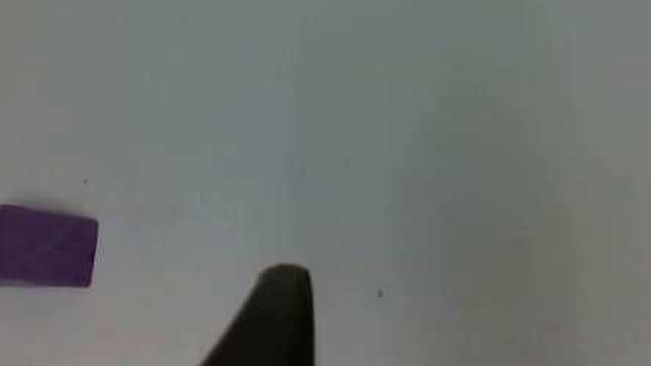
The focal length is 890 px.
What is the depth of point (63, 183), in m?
0.404
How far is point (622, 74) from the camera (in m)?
0.413
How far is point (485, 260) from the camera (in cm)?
38.3
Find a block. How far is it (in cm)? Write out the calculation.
Location: (27, 246)
Endpoints: (26, 285), (28, 207)
Apparent size = sqrt((28 - 26)^2 + (285 - 207)^2) = 78 px
Actual size ≈ 3.2 cm
Distance from the camera = focal length * actual size / apparent size = 890 * 3.2 / 78 = 36.5 cm
